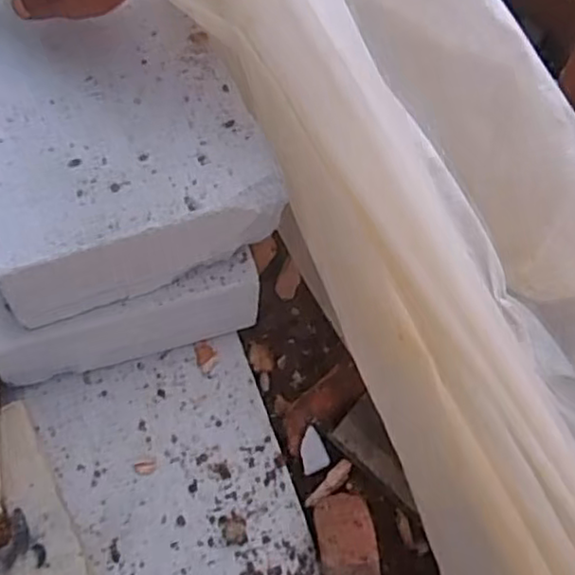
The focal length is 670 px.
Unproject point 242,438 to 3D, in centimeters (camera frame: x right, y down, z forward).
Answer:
(-3.5, 11.5, 51.7)

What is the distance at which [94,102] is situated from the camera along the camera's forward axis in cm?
47.5

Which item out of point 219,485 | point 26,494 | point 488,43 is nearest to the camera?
point 26,494

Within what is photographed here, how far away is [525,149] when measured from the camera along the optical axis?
612 mm

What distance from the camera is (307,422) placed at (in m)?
0.54

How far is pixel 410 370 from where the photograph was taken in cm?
44.6

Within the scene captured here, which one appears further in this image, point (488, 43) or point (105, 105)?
point (488, 43)

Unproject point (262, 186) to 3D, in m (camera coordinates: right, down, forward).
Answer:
(-0.017, -0.070, 0.457)

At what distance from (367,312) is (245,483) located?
0.526 feet

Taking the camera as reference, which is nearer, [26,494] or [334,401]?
[26,494]

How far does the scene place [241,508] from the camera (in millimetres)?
489

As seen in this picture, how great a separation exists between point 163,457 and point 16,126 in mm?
259

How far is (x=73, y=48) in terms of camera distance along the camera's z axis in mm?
501

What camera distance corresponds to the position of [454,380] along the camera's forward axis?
1.451 feet

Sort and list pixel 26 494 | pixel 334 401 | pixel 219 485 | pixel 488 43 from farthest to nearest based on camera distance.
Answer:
1. pixel 488 43
2. pixel 334 401
3. pixel 219 485
4. pixel 26 494

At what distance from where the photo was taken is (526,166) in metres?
0.62

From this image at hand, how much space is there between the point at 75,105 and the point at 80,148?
1.63 inches

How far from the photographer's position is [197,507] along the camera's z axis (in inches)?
19.20

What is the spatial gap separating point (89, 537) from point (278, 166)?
0.29 meters

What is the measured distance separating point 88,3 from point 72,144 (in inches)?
3.62

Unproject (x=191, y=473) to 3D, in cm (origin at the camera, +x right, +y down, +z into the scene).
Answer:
(-7.1, 13.7, 50.0)

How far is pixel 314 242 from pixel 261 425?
157 mm

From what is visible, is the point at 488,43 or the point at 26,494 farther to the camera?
the point at 488,43
